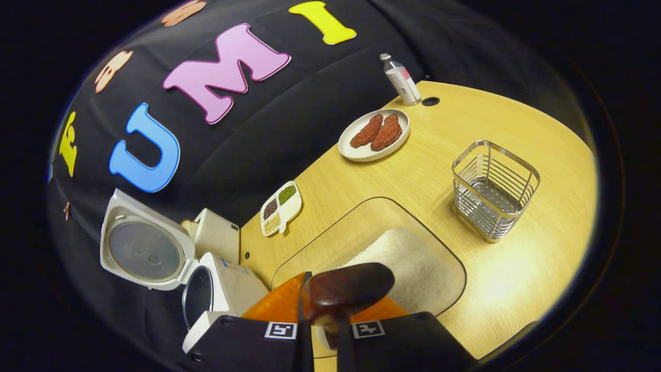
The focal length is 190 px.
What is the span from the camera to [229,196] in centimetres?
63.3

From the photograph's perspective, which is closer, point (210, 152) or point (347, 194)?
point (347, 194)

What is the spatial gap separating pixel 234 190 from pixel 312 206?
0.363 meters

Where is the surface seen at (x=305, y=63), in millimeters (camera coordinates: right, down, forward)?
(-79, -477, 495)

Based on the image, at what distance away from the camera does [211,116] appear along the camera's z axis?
0.470 meters

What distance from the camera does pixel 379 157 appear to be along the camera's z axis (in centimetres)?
41.2

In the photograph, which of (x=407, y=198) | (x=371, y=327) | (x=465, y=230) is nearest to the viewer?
(x=371, y=327)

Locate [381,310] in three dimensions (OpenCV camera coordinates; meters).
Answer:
(0.029, 0.076, 0.077)

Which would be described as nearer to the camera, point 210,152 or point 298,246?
point 298,246

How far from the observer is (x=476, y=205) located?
176 millimetres

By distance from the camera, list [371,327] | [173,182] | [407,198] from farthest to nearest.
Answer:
[173,182] → [407,198] → [371,327]

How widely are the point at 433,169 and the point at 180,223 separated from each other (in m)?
0.898

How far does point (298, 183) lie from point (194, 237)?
0.382 m

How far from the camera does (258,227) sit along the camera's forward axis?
544 millimetres

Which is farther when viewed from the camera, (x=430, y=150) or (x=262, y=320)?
(x=430, y=150)

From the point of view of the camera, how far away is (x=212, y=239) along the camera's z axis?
0.448 m

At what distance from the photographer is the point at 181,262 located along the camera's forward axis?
11.81 inches

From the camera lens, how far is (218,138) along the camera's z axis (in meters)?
0.516

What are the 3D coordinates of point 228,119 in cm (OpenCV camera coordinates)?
(-32.8, -25.0, 50.1)

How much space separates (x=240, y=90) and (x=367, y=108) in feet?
1.535

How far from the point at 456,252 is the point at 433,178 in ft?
0.516

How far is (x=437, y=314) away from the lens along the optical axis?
14.3 cm

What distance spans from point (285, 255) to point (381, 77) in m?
0.789
